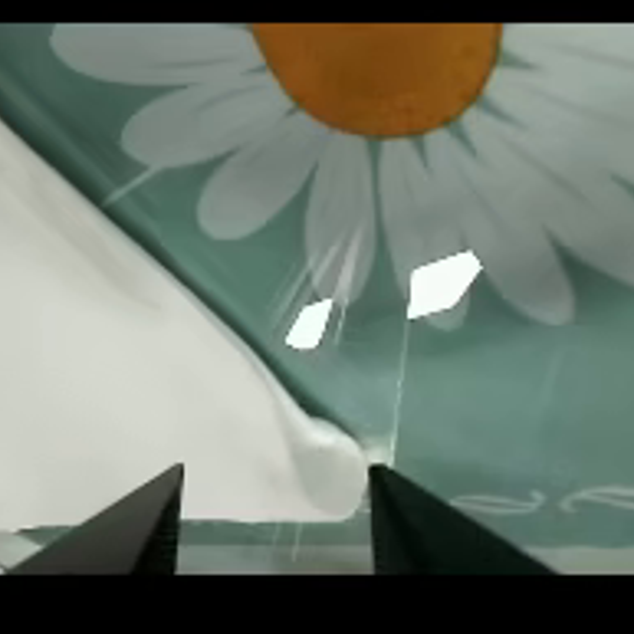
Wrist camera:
From where this photo was taken, how far away is the point at (553,326)?
165 millimeters.
Is the point at (195,343) in excess of 400 millimeters from the lens? True or false?
False.
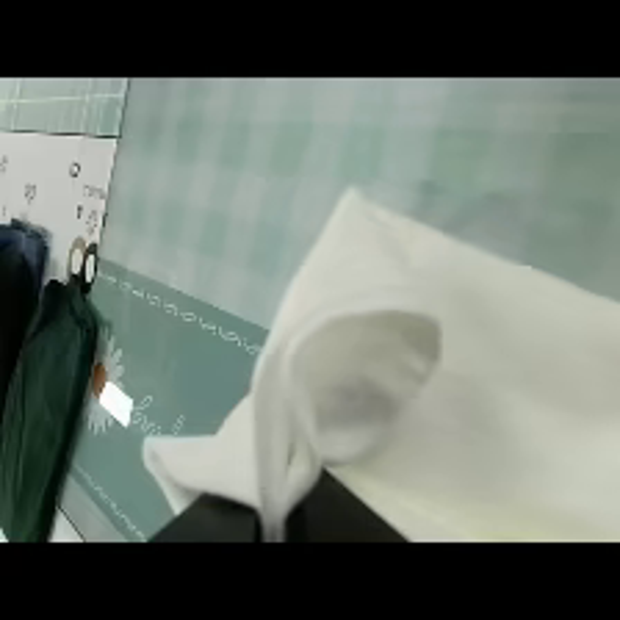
From where this photo was taken, how far away is the point at (568,264)?
304 millimeters.
Is the point at (430,159) in excess of 700 millimeters from the lens? True or false?
False.
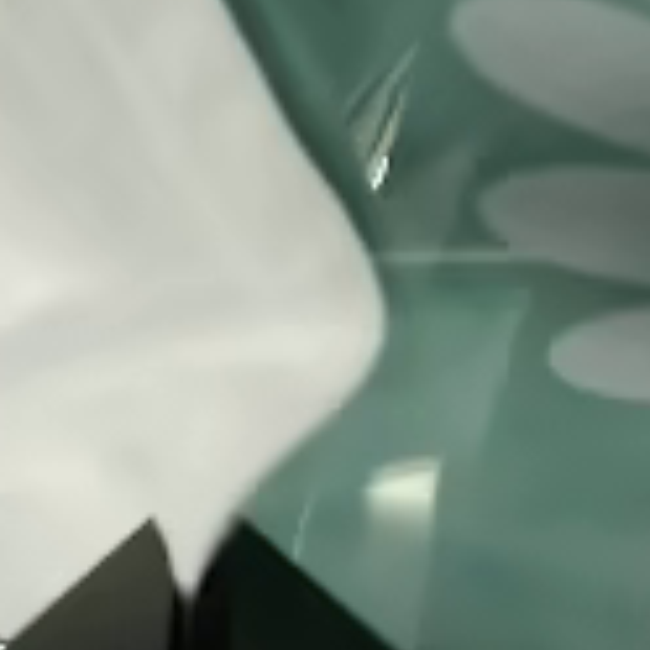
From where this photo was taken, how far away is the point at (594,175)?
145 millimeters.
Is the point at (91,594) in excess of 400 millimeters from the lens? True or false?
False.
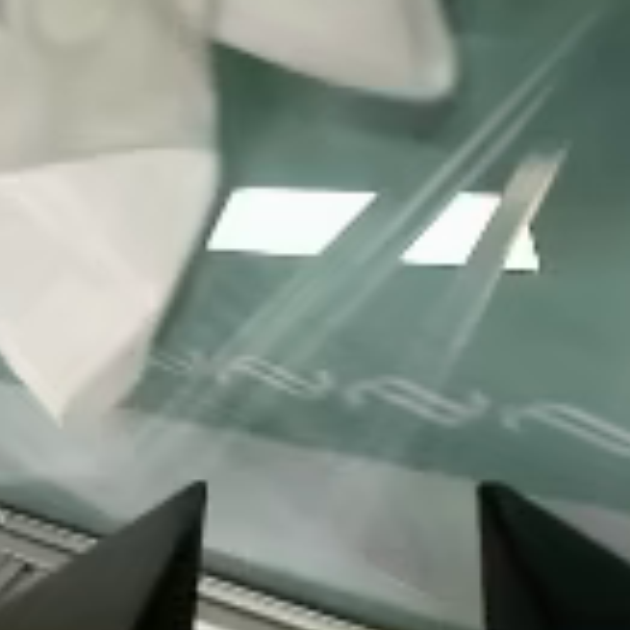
From where this photo was taken, how far away is the point at (84,459)?
325 millimeters.
Is the point at (622,189) in excess of 100 millimeters from the lens? True or false?
True.
